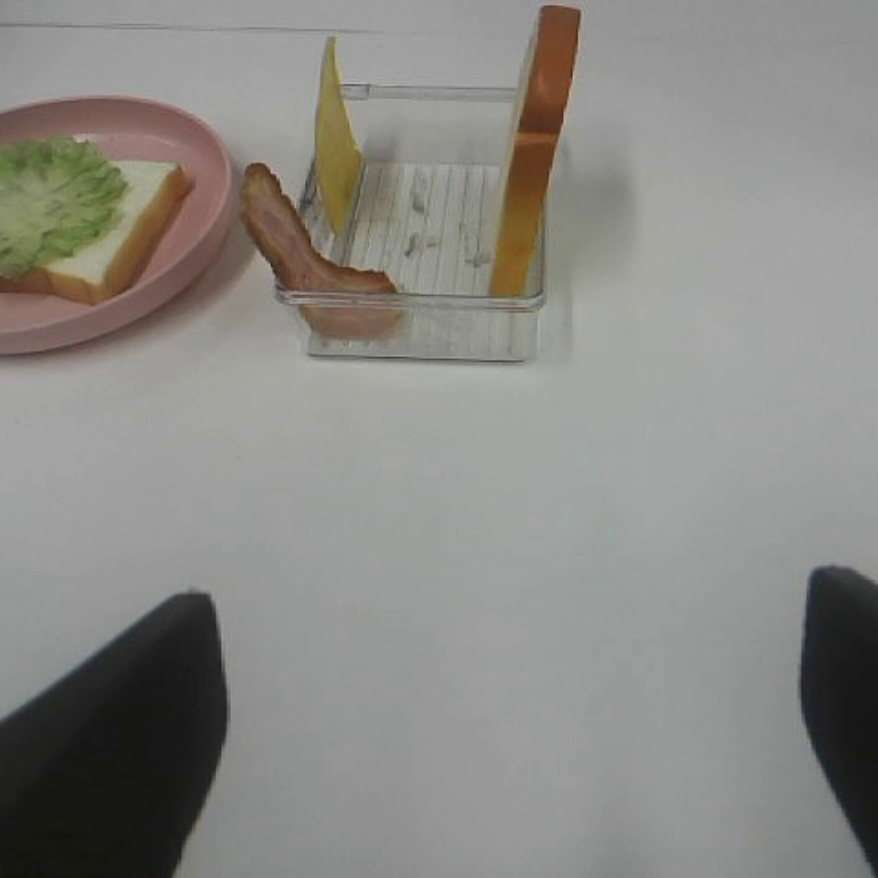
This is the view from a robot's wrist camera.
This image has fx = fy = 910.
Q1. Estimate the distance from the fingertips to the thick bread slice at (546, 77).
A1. 35.6 centimetres.

